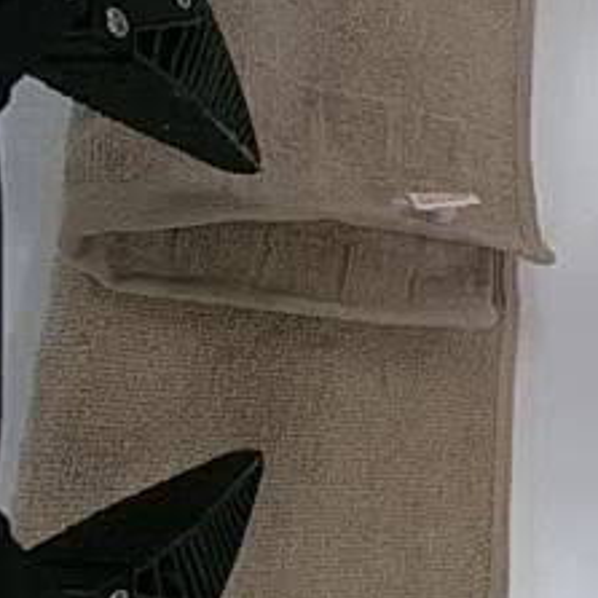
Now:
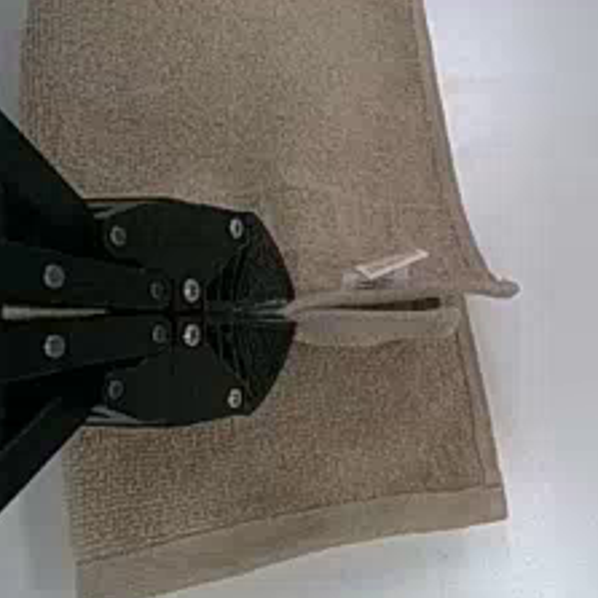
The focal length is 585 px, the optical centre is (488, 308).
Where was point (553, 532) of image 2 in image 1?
out of view
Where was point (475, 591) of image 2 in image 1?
out of view
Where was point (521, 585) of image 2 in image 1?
out of view
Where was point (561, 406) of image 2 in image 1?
out of view
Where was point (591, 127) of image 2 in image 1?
out of view
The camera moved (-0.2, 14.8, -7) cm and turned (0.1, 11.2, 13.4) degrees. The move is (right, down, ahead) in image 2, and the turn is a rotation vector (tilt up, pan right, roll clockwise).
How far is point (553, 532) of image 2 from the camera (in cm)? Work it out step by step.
In image 1: out of view, so can't triangulate
Depth ≈ 29.8 cm
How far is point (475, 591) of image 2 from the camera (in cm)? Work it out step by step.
In image 1: out of view, so can't triangulate
Depth ≈ 26.6 cm
